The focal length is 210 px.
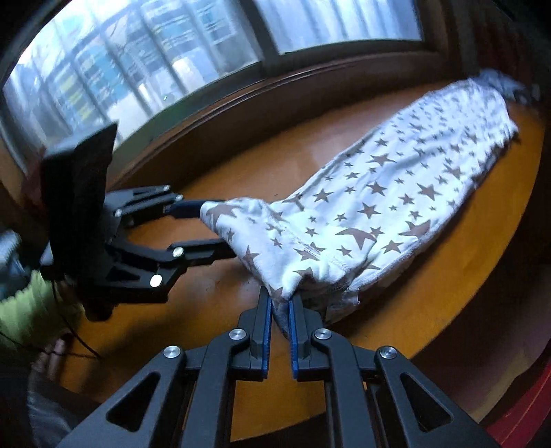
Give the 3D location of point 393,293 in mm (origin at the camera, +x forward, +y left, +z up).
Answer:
(141, -92, -47)

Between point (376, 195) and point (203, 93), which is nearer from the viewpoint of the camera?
point (376, 195)

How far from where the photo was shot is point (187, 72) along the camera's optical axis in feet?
1.348

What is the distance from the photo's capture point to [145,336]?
0.193m

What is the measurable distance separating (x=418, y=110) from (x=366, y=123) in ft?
0.373

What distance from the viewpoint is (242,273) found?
0.205 meters

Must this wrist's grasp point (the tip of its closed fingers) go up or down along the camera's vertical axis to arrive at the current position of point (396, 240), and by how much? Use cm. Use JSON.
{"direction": "up", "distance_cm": 3.2}

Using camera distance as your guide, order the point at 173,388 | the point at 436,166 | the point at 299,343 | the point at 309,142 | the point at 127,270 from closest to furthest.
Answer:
the point at 173,388 → the point at 299,343 → the point at 127,270 → the point at 436,166 → the point at 309,142

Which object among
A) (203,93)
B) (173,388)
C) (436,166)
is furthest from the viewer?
(203,93)

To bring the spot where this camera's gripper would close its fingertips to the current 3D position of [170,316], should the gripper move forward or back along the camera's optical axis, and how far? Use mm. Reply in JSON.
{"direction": "forward", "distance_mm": 71}

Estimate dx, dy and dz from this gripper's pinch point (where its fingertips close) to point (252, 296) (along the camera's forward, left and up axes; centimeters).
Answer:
(5.5, 2.1, -2.0)

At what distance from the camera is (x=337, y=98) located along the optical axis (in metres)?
0.387

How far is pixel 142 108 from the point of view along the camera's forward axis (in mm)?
435

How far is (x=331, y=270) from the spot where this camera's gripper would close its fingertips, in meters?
0.037

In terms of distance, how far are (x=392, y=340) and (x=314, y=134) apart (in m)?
0.318

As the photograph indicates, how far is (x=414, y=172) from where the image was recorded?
7.50 inches

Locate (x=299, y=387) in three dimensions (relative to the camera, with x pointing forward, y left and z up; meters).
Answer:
(0.123, -0.018, -0.111)

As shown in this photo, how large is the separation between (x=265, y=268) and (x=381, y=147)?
21.9 centimetres

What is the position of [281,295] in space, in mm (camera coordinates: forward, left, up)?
(103, -3, -31)

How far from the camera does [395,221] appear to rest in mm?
163

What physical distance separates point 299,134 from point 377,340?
13.19 inches

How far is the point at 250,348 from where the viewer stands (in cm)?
7.2

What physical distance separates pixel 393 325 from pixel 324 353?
0.092 m

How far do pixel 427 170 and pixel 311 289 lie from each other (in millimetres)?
196

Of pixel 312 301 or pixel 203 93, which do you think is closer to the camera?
pixel 312 301

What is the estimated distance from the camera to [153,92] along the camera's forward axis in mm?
418
